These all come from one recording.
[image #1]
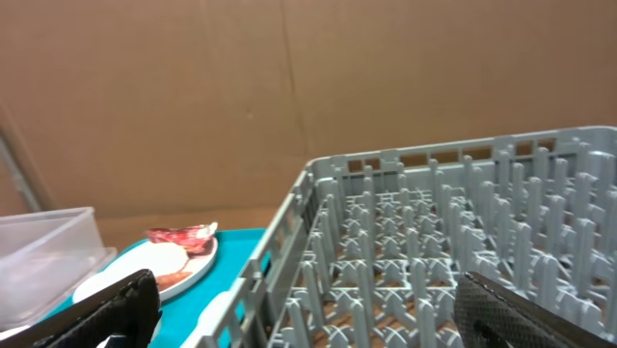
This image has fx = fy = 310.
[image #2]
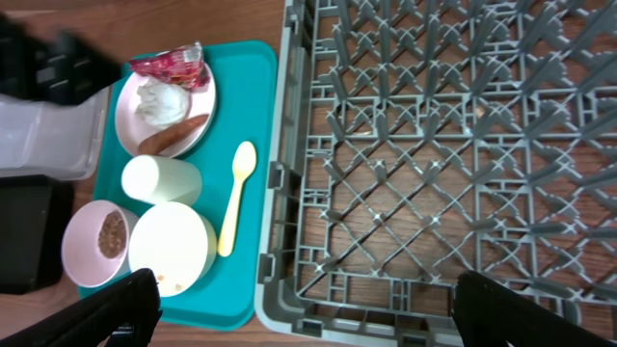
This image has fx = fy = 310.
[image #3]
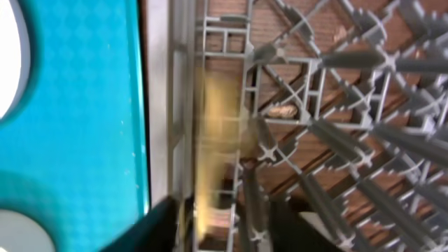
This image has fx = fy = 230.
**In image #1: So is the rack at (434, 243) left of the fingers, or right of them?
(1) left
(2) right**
(2)

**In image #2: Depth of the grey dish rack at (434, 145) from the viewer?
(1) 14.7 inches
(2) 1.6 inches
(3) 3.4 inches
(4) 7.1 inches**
(1)

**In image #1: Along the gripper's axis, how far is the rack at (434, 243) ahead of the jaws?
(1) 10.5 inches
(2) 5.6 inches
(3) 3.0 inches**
(1)

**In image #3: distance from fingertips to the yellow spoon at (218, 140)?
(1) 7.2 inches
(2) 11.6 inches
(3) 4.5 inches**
(3)

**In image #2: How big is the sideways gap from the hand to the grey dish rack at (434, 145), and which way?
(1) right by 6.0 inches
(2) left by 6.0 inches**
(1)

